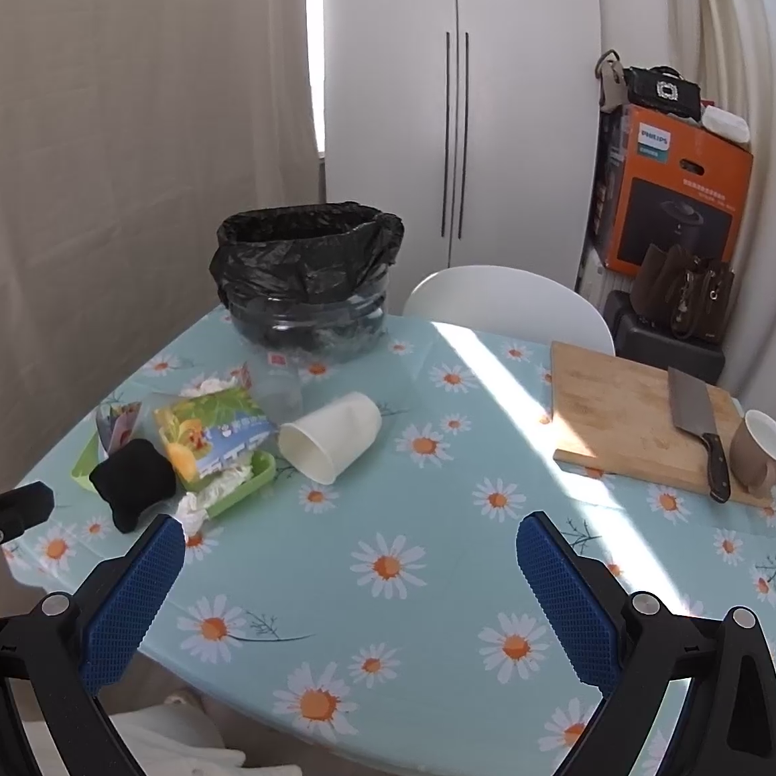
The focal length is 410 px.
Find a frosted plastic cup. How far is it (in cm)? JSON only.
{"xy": [326, 441], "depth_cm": 37.9}
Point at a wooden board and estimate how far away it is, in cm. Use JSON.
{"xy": [612, 420], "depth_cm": 44.1}
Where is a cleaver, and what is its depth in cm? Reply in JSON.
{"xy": [690, 405], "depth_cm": 44.7}
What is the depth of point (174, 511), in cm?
38.0
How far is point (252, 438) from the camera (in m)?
0.38
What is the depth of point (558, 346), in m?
0.57
